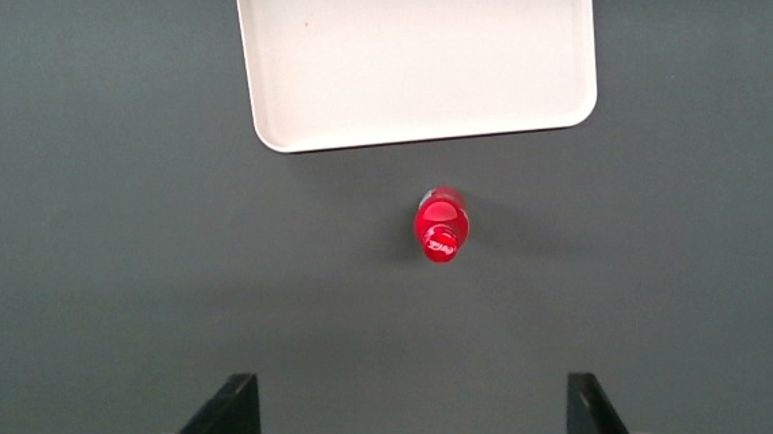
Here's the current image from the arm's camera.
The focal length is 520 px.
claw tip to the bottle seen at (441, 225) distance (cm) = 30.5
